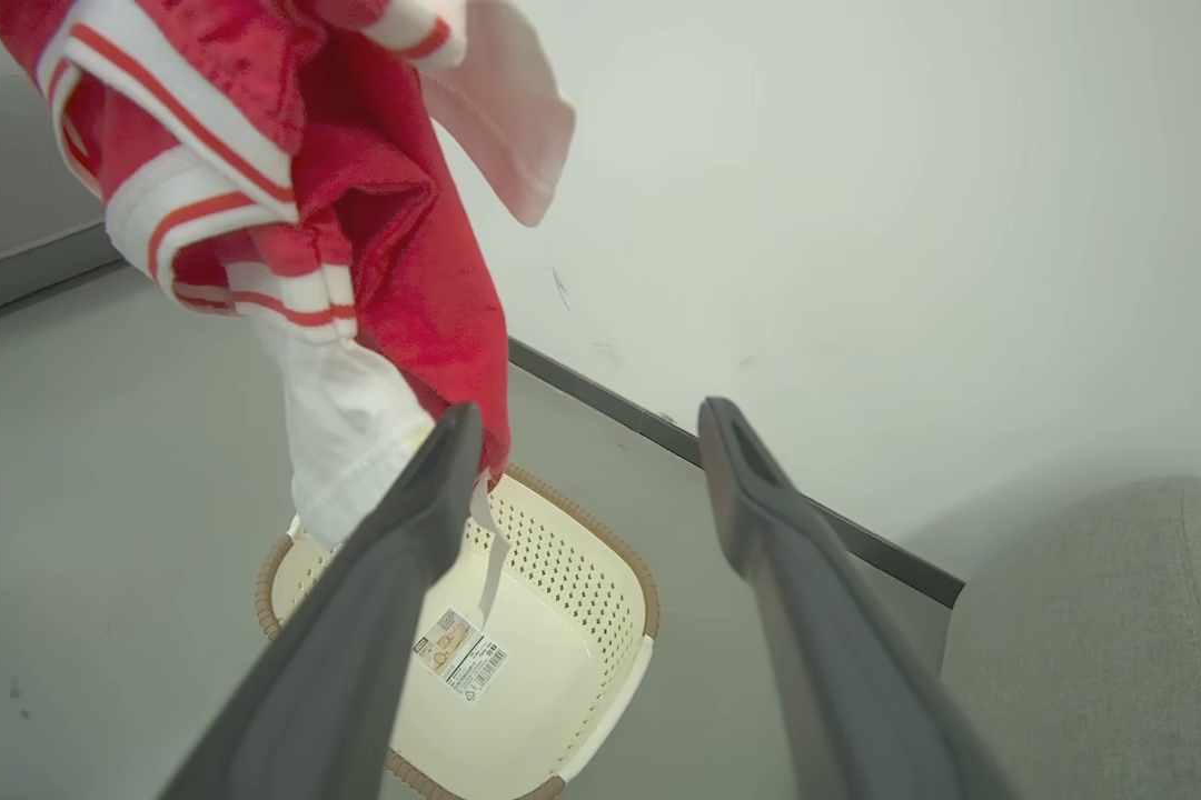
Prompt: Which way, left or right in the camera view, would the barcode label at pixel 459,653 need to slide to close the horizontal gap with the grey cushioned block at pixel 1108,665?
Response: Right

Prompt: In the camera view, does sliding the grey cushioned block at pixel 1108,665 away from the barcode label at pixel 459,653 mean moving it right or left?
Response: Right

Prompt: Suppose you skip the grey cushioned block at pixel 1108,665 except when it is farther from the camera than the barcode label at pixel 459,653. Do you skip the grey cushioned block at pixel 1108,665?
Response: Yes

